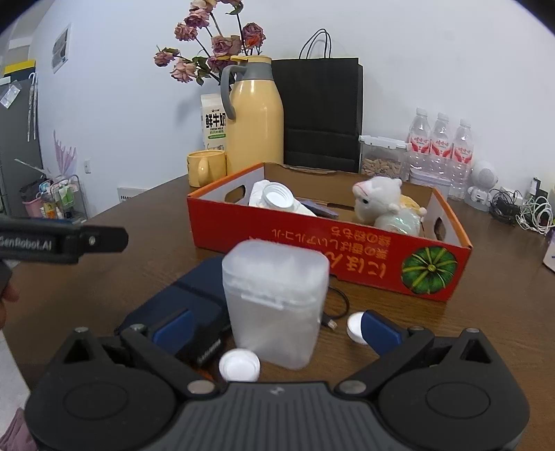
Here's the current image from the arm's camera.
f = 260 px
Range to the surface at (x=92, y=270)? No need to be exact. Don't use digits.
twenty-nine centimetres

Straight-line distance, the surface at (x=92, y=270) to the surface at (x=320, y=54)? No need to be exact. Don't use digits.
seventy-five centimetres

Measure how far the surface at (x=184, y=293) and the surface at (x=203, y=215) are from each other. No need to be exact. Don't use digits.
thirteen centimetres

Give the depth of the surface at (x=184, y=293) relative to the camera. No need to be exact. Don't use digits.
twenty centimetres

